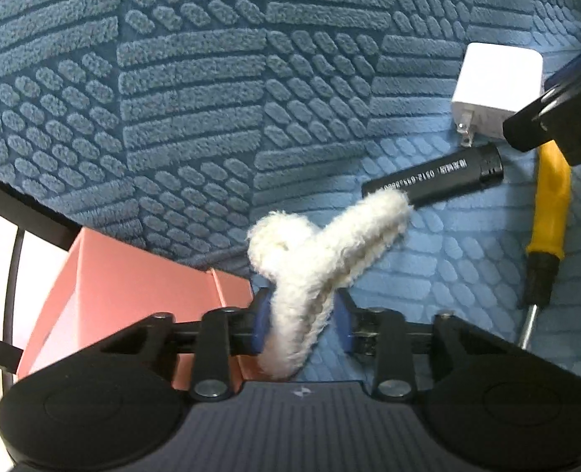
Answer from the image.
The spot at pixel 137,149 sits 13.2 centimetres from the camera.
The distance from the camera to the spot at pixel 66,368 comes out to 5.9 centimetres.
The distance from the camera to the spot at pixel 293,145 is 16.1 centimetres.
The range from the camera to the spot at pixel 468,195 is 14.0 centimetres.
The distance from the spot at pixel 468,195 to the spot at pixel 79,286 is 18.9 centimetres.
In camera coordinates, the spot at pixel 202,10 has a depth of 10.2 centimetres.
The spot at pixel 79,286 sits 11.5 centimetres from the camera.
